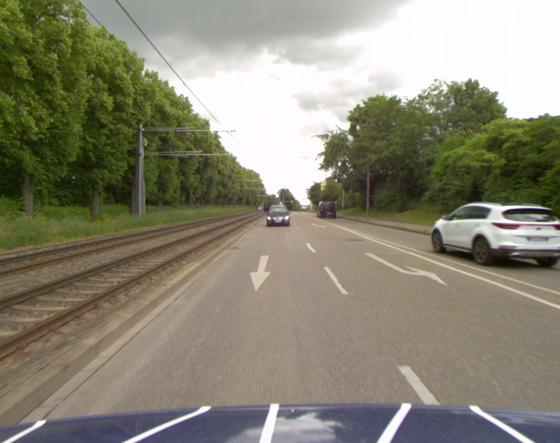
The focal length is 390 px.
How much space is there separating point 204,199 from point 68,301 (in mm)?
60705

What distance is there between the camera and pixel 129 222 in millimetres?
25243

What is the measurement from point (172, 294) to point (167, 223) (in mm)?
26685

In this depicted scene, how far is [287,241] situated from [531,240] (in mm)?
10257

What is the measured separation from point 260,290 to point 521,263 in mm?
5646

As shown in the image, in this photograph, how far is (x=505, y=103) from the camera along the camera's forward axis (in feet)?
146

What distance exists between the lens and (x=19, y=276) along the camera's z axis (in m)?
9.98

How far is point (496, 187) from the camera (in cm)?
2134

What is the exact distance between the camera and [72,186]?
25.8 metres

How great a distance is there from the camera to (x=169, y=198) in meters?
43.7

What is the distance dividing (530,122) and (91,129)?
26.2m

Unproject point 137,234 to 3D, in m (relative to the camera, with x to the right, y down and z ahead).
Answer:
(-8.24, 0.76, 22.37)

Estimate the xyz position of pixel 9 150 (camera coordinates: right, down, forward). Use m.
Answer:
(-12.39, -3.24, 17.55)

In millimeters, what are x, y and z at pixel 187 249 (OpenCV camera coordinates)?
(-3951, 1189, 16440)

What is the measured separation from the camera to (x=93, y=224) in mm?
23635

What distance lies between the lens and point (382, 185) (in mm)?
49315

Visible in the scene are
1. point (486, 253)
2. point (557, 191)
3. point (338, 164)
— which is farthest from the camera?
point (338, 164)

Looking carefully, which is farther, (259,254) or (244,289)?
(259,254)

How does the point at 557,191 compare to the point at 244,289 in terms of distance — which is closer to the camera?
the point at 244,289

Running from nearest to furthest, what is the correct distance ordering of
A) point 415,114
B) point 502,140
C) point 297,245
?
point 297,245 → point 502,140 → point 415,114

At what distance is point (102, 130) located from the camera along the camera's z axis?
25358 mm

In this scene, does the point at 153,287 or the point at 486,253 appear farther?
the point at 486,253

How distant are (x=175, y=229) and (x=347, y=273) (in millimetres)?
22184
